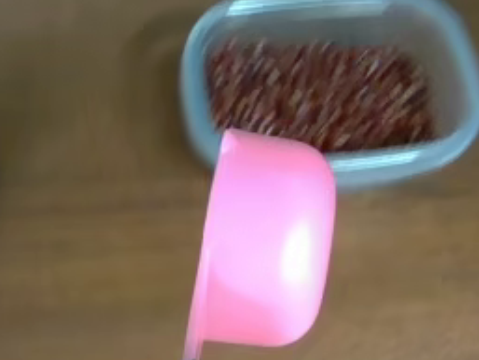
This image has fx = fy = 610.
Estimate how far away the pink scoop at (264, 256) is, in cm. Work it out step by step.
Physical size ≈ 3.9 cm
Endpoints: (250, 343), (283, 140)
Size in pixels = √((283 − 250)² + (343 − 140)²) = 206 px
Distance = focal length × physical size ÷ size in pixels = 610 × 3.9 ÷ 206 = 11.5 cm
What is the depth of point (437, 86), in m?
0.363
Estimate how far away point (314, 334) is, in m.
0.351
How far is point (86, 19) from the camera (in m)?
0.447
